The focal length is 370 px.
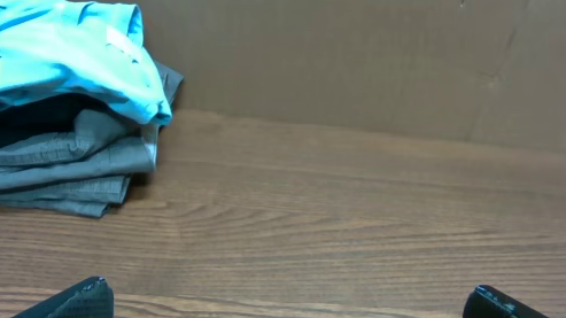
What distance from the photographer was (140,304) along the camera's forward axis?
282 mm

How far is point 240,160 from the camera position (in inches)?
19.30

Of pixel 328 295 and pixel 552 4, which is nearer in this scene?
pixel 328 295

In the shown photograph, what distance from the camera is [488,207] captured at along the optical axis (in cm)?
46.7

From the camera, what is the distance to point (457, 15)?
0.541 metres

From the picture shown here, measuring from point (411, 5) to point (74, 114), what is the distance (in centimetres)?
45.6

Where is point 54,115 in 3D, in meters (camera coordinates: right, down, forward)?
(-0.219, -0.042, 0.362)

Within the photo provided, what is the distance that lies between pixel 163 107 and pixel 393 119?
1.254 feet

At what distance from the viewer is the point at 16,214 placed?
0.349 metres

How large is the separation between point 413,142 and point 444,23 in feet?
0.614

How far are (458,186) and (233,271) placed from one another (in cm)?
34.3

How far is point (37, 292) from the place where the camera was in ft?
0.917

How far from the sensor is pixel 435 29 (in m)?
0.550

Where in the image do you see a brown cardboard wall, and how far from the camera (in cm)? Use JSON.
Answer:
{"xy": [384, 39], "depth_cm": 55.5}

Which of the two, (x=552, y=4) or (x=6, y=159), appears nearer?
(x=6, y=159)

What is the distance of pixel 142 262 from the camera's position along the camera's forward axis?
1.044 ft

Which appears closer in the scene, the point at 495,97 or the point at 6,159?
the point at 6,159

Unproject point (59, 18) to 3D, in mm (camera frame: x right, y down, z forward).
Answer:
(-238, -149, 402)
